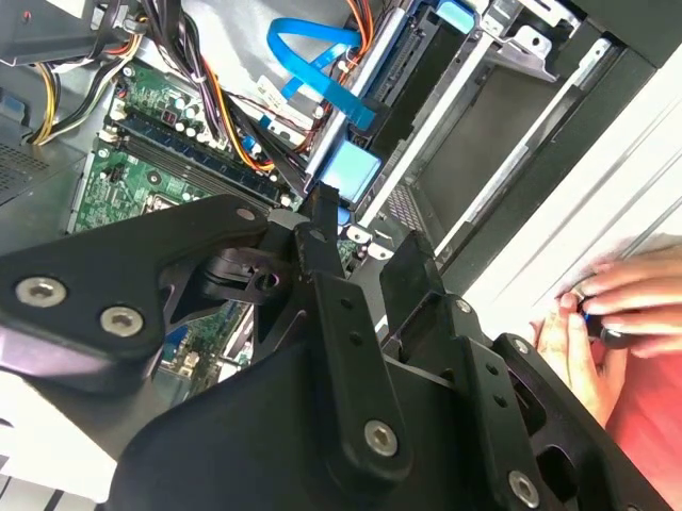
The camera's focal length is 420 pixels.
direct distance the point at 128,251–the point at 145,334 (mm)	21
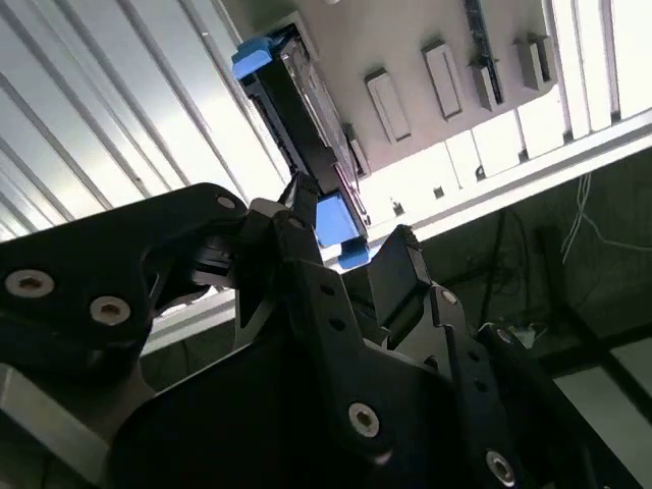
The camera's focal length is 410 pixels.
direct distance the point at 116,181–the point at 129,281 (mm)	328
